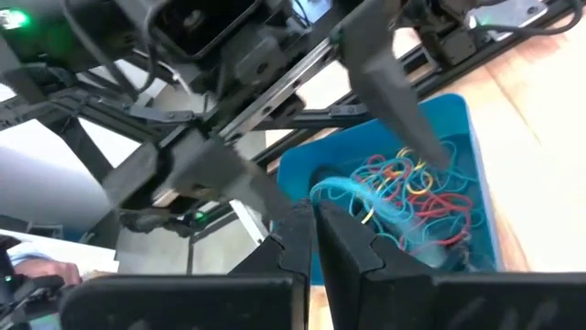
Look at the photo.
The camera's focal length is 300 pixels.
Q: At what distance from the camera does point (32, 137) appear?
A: 2.731 metres or so.
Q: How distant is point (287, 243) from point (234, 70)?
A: Around 0.085 metres.
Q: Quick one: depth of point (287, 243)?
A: The camera is 0.071 metres from point (287, 243).
